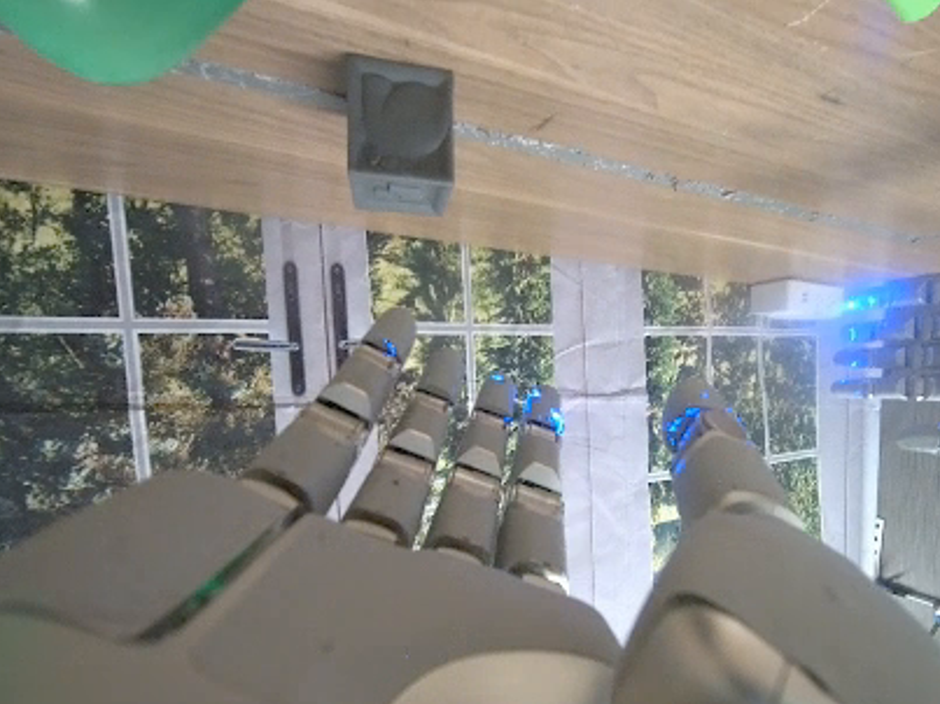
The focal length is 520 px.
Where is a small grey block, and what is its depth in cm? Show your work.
Location: (400, 127)
Endpoints: (348, 136), (453, 136)
Size in the image = 453 − 348 = 105 px
Real size ≈ 5.2 cm
Depth = focal length × real size ÷ size in the image = 520 × 5.2 ÷ 105 = 25.8 cm
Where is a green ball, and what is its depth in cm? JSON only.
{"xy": [103, 29], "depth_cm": 13.7}
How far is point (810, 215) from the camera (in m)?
0.50
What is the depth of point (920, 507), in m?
1.79
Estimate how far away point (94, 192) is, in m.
0.46
